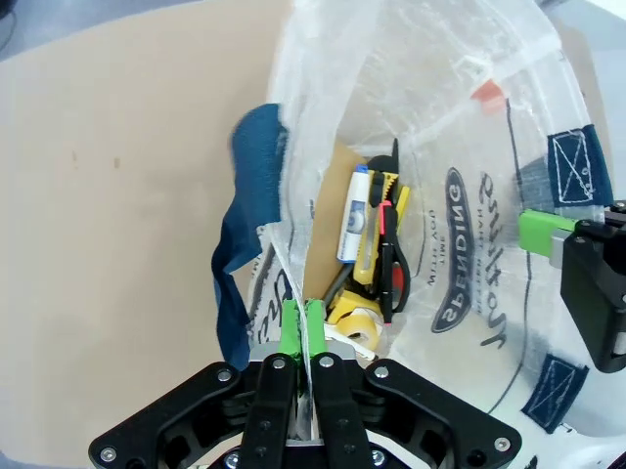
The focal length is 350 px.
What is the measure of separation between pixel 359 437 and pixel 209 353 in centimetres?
35.3

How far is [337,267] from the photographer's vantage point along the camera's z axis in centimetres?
39.1

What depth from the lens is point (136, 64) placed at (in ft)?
1.13

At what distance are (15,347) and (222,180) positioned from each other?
373mm

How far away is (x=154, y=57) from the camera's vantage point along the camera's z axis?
347 mm

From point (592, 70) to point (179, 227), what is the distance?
75.4 centimetres

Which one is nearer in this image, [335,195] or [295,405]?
[295,405]

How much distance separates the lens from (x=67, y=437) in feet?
1.20

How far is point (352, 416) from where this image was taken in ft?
0.28

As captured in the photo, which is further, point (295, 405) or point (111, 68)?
point (111, 68)

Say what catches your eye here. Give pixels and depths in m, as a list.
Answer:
- blue-and-white tube (354,218): 0.381 m
- yellow cutter (371,245): 0.384 m

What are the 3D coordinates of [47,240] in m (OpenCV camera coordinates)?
(-0.319, 0.002, 0.342)

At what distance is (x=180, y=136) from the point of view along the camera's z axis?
0.36 metres

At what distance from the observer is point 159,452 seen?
0.241 ft

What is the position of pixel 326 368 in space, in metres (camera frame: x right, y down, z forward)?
(0.004, 0.041, 0.106)

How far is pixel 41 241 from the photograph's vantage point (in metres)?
0.34

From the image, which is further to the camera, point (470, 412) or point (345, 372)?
point (345, 372)

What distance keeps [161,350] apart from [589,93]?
2.625 ft
